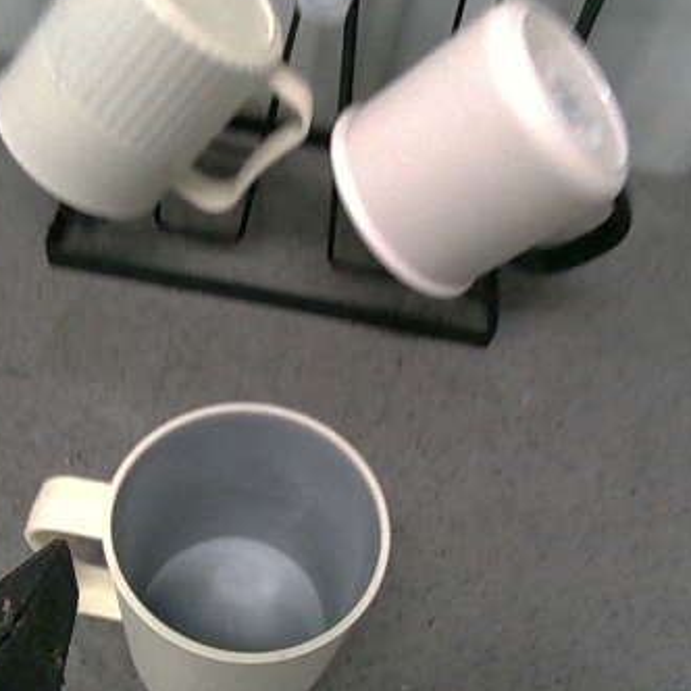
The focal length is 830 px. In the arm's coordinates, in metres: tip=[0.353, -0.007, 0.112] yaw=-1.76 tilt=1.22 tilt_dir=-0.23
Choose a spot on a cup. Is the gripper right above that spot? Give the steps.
Cup: at (157, 38)
Going straight down, the gripper lands: below the image
Offset right in the image ≈ -0.064 m
Offset up in the image ≈ 0.222 m
Image right, in the arm's axes = (cos(yaw), sin(yaw)) = (cos(-1.76), sin(-1.76)) = (-0.188, -0.982)
Image up, in the arm's axes = (-sin(yaw), cos(yaw)) = (0.982, -0.188)
Move = offset right · image right + offset up · image up = -0.064 · (-0.188, -0.982) + 0.222 · (0.982, -0.188) = (0.230, 0.021) m
Target = tip + move = (0.353, -0.007) + (0.230, 0.021) = (0.583, 0.014) m
Length of the move = √(0.230² + 0.021²) = 0.231 m
Lined up (within 0.02 m)? 0.231 ≥ 0.02, so no
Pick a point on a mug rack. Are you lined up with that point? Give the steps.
Mug rack: at (225, 257)
Going straight down, the gripper lands: below the image
Offset right in the image ≈ -0.039 m
Offset up in the image ≈ 0.269 m
Image right, in the arm's axes = (cos(yaw), sin(yaw)) = (cos(-1.76), sin(-1.76)) = (-0.188, -0.982)
Image up, in the arm's axes = (-sin(yaw), cos(yaw)) = (0.982, -0.188)
Move = offset right · image right + offset up · image up = -0.039 · (-0.188, -0.982) + 0.269 · (0.982, -0.188) = (0.271, -0.012) m
Target = tip + move = (0.353, -0.007) + (0.271, -0.012) = (0.624, -0.019) m
Length of the move = √(0.271² + (-0.012)²) = 0.271 m
Lined up (within 0.02 m)? 0.271 ≥ 0.02, so no
